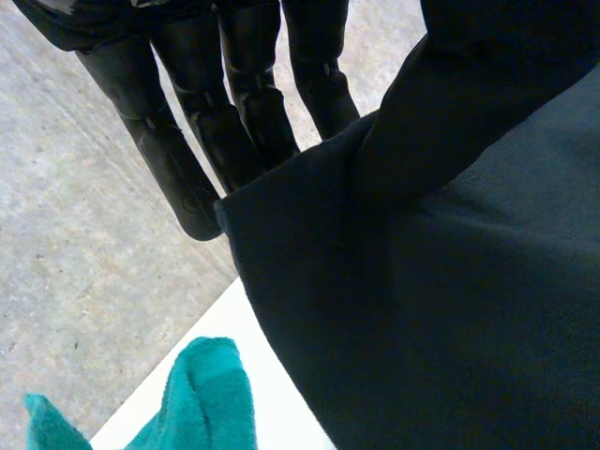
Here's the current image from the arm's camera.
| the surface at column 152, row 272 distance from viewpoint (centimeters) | 52.4 |
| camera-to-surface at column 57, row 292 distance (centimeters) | 46.2 |
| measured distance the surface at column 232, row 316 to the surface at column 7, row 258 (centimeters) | 27.6 |
